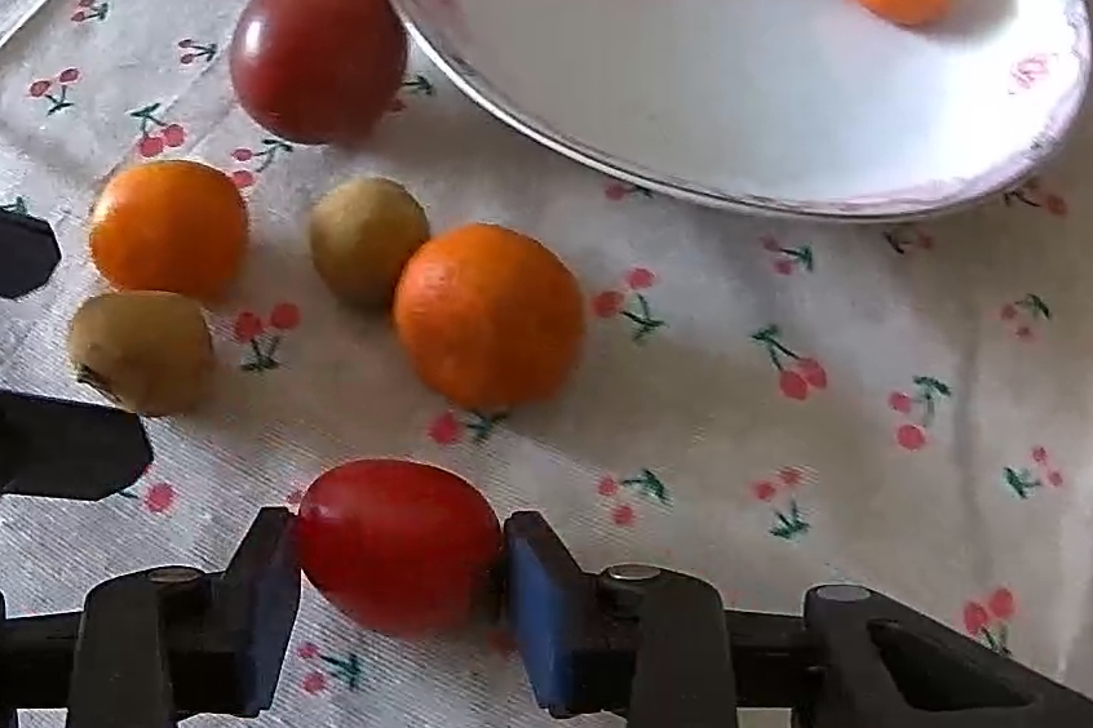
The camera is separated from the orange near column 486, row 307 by 6.7 inches.
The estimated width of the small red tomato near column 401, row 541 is 1.2 inches.
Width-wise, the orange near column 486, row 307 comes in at 1.3 inches.
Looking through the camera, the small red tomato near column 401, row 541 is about 5.4 inches away.
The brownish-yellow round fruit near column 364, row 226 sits 7.5 inches from the camera.
